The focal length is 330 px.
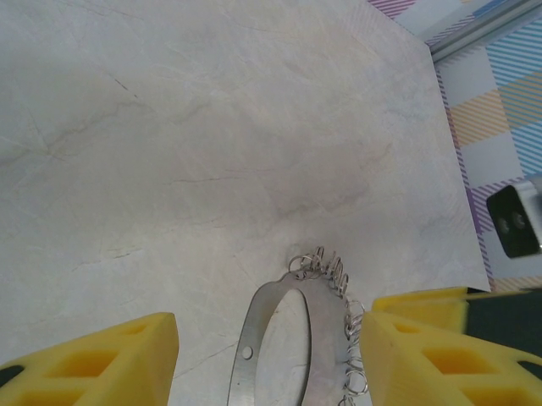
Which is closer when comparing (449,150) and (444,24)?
(449,150)

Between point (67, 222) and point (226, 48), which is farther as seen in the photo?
point (226, 48)

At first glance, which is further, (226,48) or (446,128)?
(446,128)

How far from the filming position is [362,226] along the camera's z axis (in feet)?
1.194

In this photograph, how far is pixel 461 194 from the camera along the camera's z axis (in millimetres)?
575

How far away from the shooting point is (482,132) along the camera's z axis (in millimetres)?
643

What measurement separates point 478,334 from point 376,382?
71 millimetres

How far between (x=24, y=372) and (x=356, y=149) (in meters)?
0.377

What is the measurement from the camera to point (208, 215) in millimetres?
244

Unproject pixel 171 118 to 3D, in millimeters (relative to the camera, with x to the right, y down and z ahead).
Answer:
(-69, -63, 243)

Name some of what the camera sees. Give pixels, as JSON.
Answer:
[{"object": "keyring", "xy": [321, 334]}]

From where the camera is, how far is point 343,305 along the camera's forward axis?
12.31 inches

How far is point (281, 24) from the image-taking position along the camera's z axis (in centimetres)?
35.8

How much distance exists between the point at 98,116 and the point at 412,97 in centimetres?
48.9

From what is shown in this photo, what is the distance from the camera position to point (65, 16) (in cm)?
21.1

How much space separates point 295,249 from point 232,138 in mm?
109

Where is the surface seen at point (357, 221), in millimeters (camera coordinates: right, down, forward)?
(99, 19, 360)

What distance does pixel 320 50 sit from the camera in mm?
395
